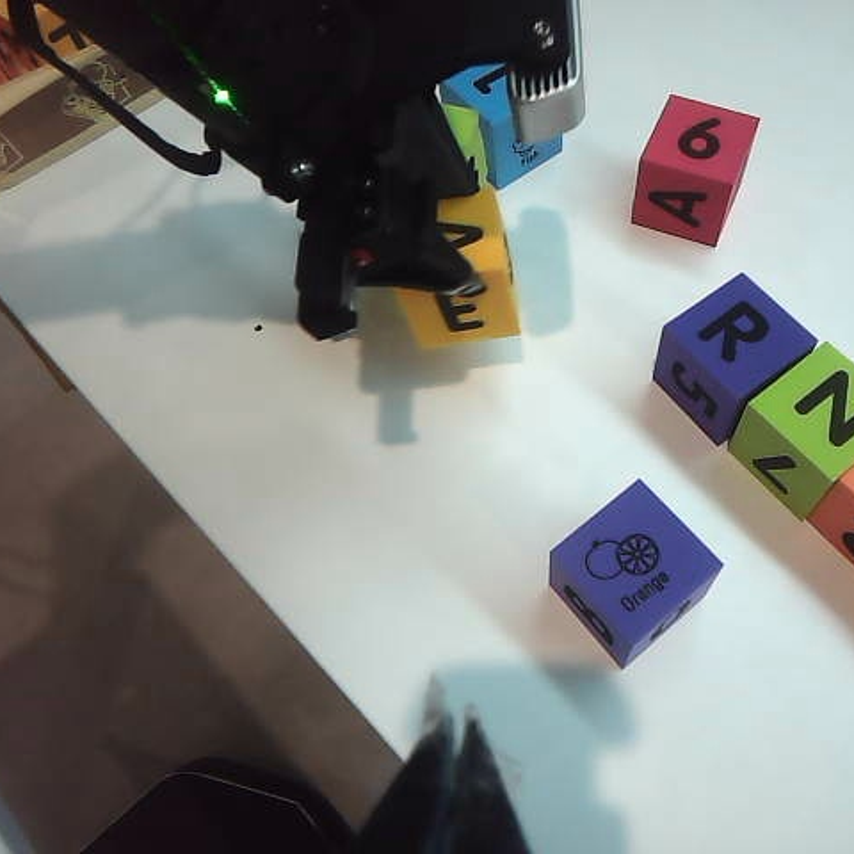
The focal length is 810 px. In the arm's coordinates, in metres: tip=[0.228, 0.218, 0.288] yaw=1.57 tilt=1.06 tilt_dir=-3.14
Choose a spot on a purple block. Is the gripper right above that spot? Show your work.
Purple block: at (732, 342)
Spot straight below the gripper: (523, 838)
Gap right in the image ≈ 0.093 m
Gap up in the image ≈ 0.202 m
Image right, in the arm's axes = (cos(yaw), sin(yaw)) = (cos(1.57), sin(1.57)) = (0.001, 1.000)
Image up, in the arm's axes = (-sin(yaw), cos(yaw)) = (-1.000, 0.001)
Move = gap right × image right + gap up × image up = 0.093 × (0.001, 1.000) + 0.202 × (-1.000, 0.001) = (-0.202, 0.093) m
New position = tip + move = (0.228, 0.218) + (-0.202, 0.093) = (0.026, 0.311) m
Distance to move = √((-0.202)² + 0.093²) = 0.222 m
Lined up (within 0.02 m)? 0.222 ≥ 0.02, so no
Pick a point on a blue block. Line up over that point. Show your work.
Blue block: at (479, 88)
Spot straight below the gripper: (523, 838)
Gap right in the image ≈ -0.031 m
Gap up in the image ≈ 0.368 m
Image right, in the arm's axes = (cos(yaw), sin(yaw)) = (cos(1.57), sin(1.57)) = (0.001, 1.000)
Image up, in the arm's axes = (-sin(yaw), cos(yaw)) = (-1.000, 0.001)
Move = gap right × image right + gap up × image up = -0.031 × (0.001, 1.000) + 0.368 × (-1.000, 0.001) = (-0.368, -0.031) m
New position = tip + move = (0.228, 0.218) + (-0.368, -0.031) = (-0.140, 0.187) m
Distance to move = √((-0.368)² + (-0.031)²) = 0.369 m
Already lined up (within 0.02 m)? 0.369 ≥ 0.02, so no
